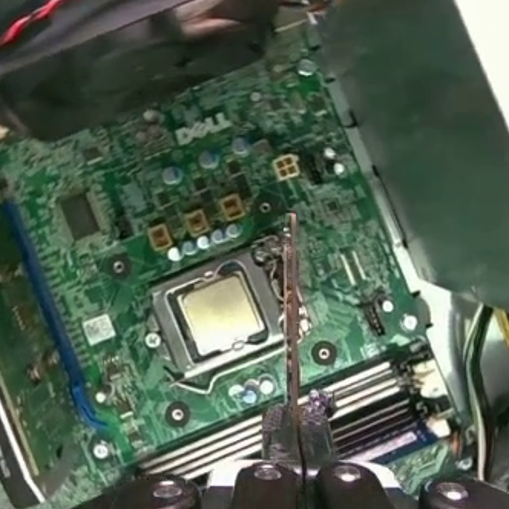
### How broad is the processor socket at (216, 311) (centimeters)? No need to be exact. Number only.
6

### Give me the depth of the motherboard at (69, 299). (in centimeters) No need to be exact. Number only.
29

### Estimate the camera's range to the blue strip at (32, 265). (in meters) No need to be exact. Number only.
0.28

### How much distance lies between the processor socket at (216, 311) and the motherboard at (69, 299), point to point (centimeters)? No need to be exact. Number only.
7

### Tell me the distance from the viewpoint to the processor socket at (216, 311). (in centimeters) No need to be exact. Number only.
28

